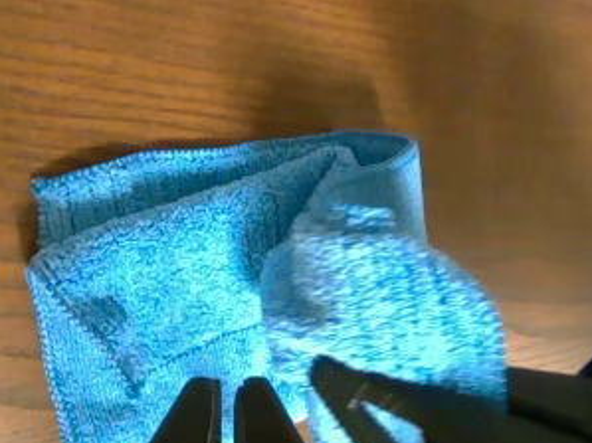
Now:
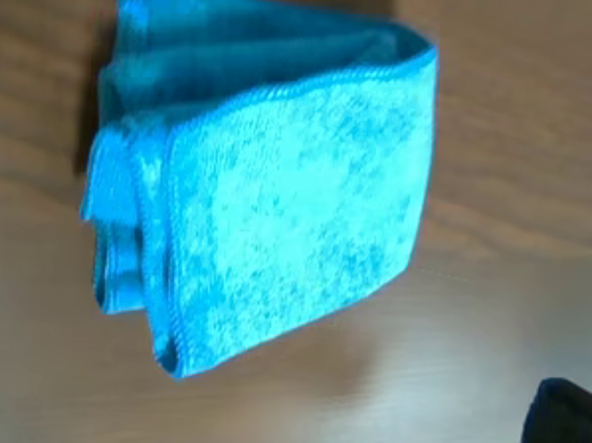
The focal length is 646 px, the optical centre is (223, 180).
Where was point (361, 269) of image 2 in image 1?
hidden
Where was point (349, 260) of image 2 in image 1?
hidden
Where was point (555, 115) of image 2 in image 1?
[568, 176]
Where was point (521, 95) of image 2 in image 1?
[523, 166]
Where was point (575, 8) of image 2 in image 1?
[562, 63]
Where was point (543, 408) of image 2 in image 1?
on the gripper
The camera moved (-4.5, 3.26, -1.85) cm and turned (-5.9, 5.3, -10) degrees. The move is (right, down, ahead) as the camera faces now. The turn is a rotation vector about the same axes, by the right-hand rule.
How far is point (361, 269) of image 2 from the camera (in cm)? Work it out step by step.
Same point in image 1: hidden, so can't triangulate
Estimated depth ≈ 28.7 cm
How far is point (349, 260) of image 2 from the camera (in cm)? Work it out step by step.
Same point in image 1: hidden, so can't triangulate
Estimated depth ≈ 28.0 cm
